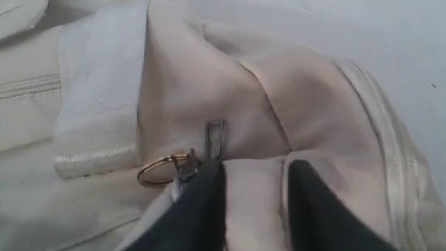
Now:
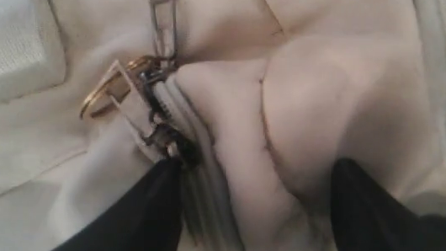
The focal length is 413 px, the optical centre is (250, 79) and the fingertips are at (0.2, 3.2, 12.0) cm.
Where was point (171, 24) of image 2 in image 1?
[219, 138]
